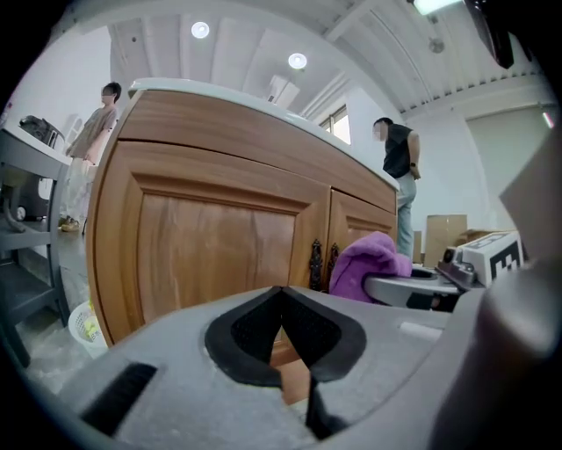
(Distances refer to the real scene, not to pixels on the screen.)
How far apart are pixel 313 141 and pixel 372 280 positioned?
7.69 inches

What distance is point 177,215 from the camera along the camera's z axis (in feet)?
0.360

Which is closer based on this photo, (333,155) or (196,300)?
(196,300)

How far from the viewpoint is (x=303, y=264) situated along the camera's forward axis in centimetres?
16.2

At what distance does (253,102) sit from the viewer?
0.436ft

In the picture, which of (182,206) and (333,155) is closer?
(182,206)

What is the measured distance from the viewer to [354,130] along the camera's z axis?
2669mm

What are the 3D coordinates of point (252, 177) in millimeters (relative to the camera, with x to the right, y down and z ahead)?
(-30, -48, 135)

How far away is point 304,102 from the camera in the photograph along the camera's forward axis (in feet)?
12.004

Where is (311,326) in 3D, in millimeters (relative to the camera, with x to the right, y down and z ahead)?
(18, 62, 66)

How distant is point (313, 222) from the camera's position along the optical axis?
6.66 inches

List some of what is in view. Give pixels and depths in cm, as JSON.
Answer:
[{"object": "dark door handles", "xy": [316, 264], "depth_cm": 16.6}]

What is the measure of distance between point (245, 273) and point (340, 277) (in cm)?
11.0

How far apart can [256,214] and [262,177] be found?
40 millimetres

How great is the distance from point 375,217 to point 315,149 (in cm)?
19.0

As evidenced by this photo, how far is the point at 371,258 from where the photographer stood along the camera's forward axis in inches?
4.88

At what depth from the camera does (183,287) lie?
0.108 m

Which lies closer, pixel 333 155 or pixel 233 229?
pixel 233 229
